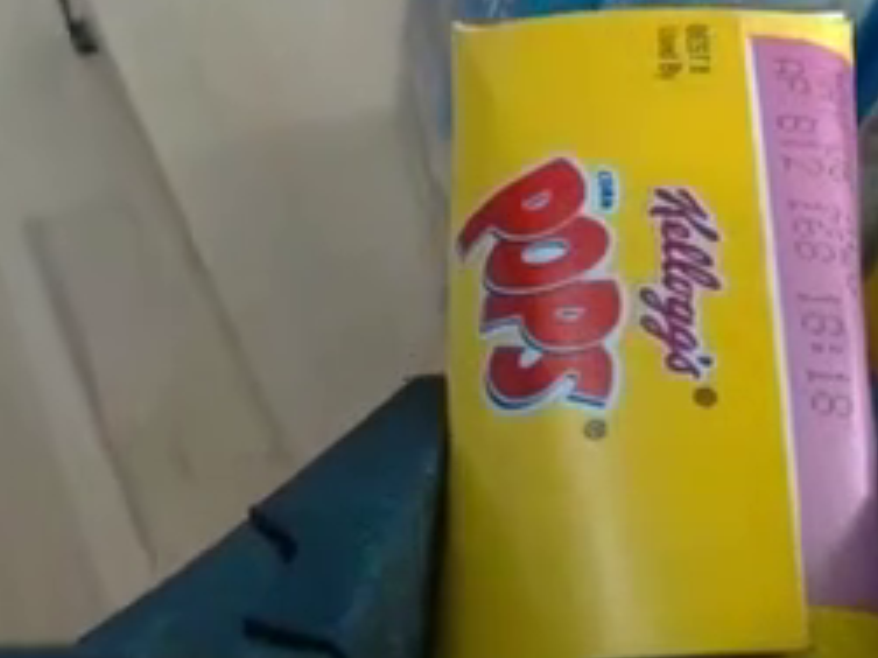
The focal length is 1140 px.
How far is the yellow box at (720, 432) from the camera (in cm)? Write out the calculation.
Real span ~ 3.3 cm
Endpoints: (452, 432), (872, 432)
Apparent span = 872 - 452 = 420 px
Depth = focal length * real span / apparent span = 1140 * 3.3 / 420 = 9.0 cm
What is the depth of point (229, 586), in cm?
6.5
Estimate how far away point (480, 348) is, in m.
0.096
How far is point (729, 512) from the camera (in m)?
0.085
